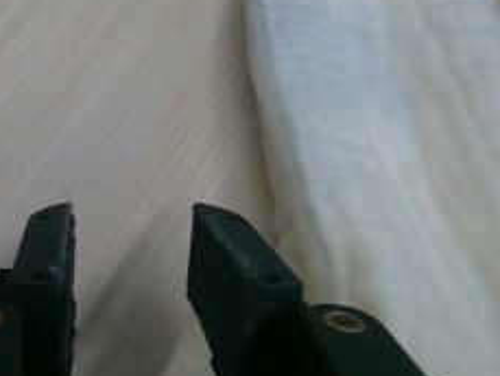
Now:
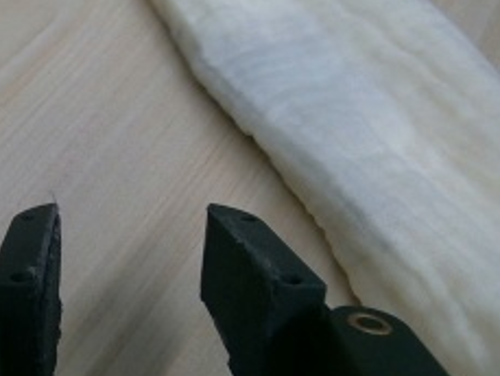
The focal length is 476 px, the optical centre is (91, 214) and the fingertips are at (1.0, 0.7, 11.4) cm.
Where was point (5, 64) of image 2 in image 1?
out of view
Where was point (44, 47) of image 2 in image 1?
out of view
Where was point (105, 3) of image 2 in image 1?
out of view
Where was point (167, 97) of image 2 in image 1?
[122, 84]
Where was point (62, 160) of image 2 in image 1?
[16, 154]
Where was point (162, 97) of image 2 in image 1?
[118, 84]
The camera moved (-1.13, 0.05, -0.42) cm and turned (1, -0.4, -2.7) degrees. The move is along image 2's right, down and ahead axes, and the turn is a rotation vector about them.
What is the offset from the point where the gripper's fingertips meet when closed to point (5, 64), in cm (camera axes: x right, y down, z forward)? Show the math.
Match in image 1: out of view, so can't triangulate
Depth ≈ 15.6 cm
Right of the camera = (x − centre x) × depth / focal length = (5 − 91) × 15.6 / 476 = -2.8 cm
Down from the camera = (y − centre y) × depth / focal length = (64 − 214) × 15.6 / 476 = -4.9 cm
Offset = (right, down, depth) − fingertips = (-2.8, -4.9, 15.6) − (1.0, 0.7, 11.4) = (-3.8, -5.6, 4.2) cm
Would closing now pinch that exact spot? no
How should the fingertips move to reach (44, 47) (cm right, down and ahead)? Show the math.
Match in image 1: out of view, so can't triangulate
Depth ≈ 15.9 cm
Right of the camera = (x − centre x) × depth / focal length = (44 − 91) × 15.9 / 476 = -1.6 cm
Down from the camera = (y − centre y) × depth / focal length = (47 − 214) × 15.9 / 476 = -5.6 cm
Offset = (right, down, depth) − fingertips = (-1.6, -5.6, 15.9) − (1.0, 0.7, 11.4) = (-2.6, -6.3, 4.5) cm
Would closing now pinch that exact spot? no
